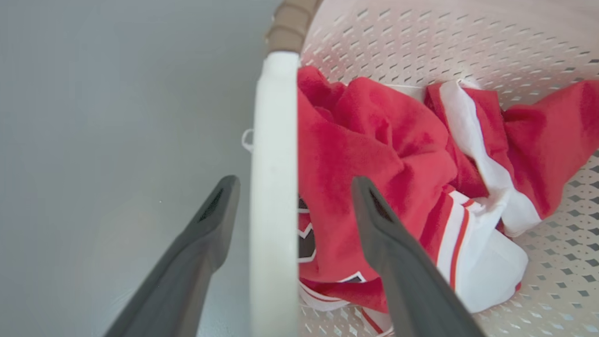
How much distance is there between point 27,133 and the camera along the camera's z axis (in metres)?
0.169

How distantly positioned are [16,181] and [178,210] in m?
0.104

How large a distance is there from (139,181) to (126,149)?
2.4 cm

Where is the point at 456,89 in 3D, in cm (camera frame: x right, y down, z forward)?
(10.9, -5.5, 20.0)

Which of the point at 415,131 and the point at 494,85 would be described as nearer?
the point at 415,131

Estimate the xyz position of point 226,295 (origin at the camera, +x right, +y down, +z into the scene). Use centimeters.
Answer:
(-5.7, 9.9, 21.7)

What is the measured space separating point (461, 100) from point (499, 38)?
0.043 metres

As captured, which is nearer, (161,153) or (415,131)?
(415,131)

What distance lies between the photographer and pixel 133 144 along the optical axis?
0.191 metres

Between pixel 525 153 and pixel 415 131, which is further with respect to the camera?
pixel 525 153

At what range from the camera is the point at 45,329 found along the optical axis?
176 mm

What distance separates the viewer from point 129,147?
0.624 feet

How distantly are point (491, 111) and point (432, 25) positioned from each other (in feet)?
0.276

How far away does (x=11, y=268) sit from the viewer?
6.62 inches

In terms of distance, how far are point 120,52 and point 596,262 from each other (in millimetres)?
369

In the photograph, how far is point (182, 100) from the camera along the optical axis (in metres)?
0.201

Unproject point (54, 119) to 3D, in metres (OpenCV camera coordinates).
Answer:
(-0.162, -0.033, 0.174)

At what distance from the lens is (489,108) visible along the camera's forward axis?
20.6 centimetres

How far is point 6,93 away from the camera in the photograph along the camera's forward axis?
164mm

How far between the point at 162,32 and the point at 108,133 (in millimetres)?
80

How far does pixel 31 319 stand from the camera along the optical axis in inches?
6.80
